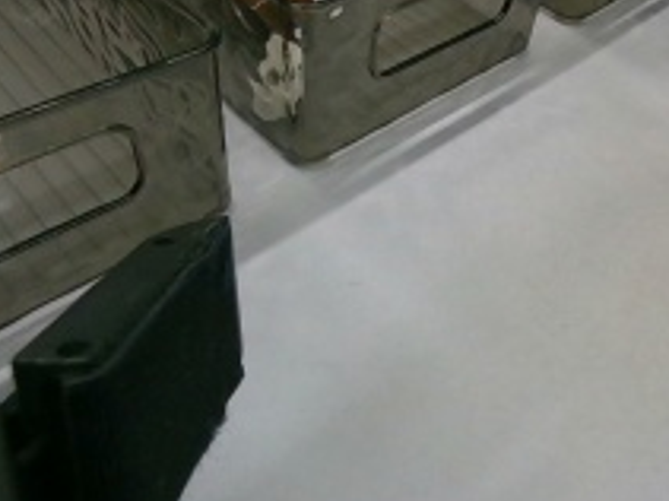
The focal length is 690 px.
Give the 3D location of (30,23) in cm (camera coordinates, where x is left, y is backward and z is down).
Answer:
(13.9, -33.5, -10.6)

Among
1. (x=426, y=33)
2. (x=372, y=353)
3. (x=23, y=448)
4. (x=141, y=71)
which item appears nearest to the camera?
(x=23, y=448)

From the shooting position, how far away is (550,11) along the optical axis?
36.2 centimetres

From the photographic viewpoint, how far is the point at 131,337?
2.88 inches

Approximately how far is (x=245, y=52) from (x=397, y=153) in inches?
2.92

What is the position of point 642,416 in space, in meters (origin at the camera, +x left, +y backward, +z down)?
(-0.102, -0.217, 0.055)

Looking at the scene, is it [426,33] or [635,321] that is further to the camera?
[426,33]

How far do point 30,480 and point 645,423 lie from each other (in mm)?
199

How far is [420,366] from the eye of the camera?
0.229 meters

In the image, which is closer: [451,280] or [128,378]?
[128,378]

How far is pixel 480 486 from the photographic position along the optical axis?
205mm

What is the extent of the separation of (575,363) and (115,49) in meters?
0.219

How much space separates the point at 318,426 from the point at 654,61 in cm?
26.3

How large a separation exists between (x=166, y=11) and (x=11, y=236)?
9.6 centimetres

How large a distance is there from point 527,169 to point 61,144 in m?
0.180

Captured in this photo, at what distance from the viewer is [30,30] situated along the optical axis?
1.090 ft

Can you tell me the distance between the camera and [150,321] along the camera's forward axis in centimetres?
7.6

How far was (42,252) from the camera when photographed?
223 millimetres

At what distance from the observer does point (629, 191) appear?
280mm

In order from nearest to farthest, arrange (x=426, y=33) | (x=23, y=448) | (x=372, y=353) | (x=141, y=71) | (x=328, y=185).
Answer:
(x=23, y=448) → (x=141, y=71) → (x=372, y=353) → (x=328, y=185) → (x=426, y=33)

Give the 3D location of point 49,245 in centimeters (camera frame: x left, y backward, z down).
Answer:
(8.5, -22.2, -0.2)

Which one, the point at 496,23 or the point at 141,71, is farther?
the point at 496,23

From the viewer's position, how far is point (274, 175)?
0.281 metres
